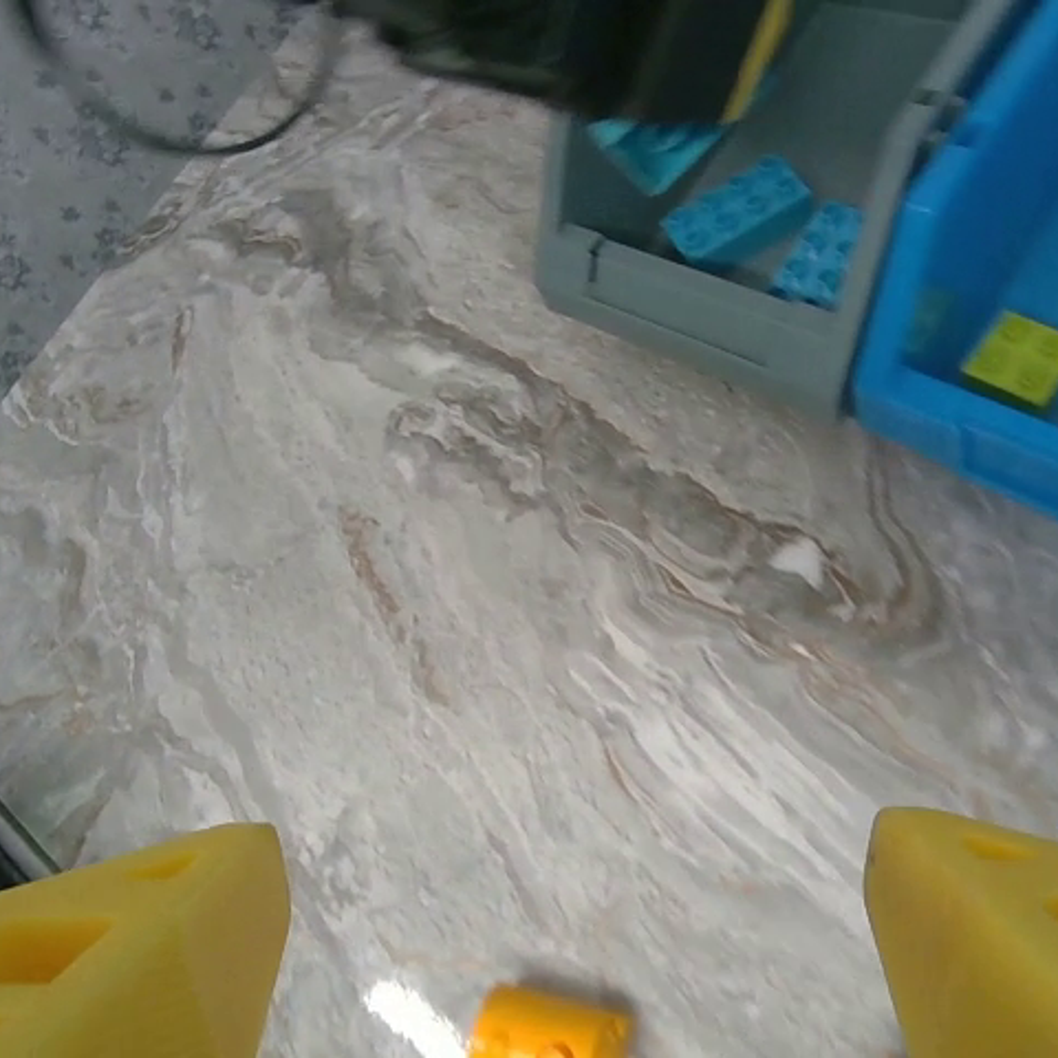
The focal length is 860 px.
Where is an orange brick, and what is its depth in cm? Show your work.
Position in the image: (545, 1026)
Endpoints: (477, 1021), (631, 1021)
Apparent size = 631 - 477 = 154 px
Real size ≈ 5.3 cm
Depth = focal length × real size / apparent size = 860 × 5.3 / 154 = 29.6 cm
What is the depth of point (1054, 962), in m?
0.06
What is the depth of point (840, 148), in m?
0.42
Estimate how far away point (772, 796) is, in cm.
31.8
